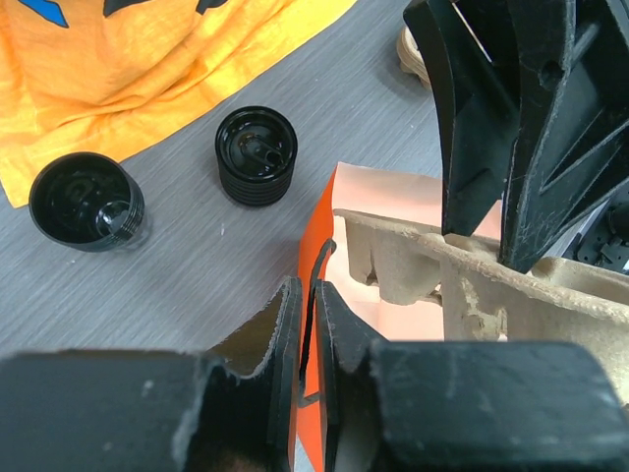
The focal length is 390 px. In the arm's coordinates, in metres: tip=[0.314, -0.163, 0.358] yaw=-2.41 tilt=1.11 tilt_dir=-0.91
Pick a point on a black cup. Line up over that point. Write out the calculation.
Black cup: at (85, 202)
Spot straight below the gripper: (271, 313)
Offset right in the image ≈ -0.205 m
Offset up in the image ≈ 0.114 m
Image right, in the arm's axes = (cos(yaw), sin(yaw)) = (cos(-2.41), sin(-2.41)) = (-0.744, -0.668)
Image up, in the arm's axes = (-sin(yaw), cos(yaw)) = (0.668, -0.744)
Move = offset right · image right + offset up · image up = -0.205 · (-0.744, -0.668) + 0.114 · (0.668, -0.744) = (0.229, 0.052) m
New position = tip + move = (0.314, -0.163) + (0.229, 0.052) = (0.543, -0.111) m
Distance to move = √(0.229² + 0.052²) = 0.235 m
Lined up to begin with (within 0.02 m)? 0.235 ≥ 0.02, so no
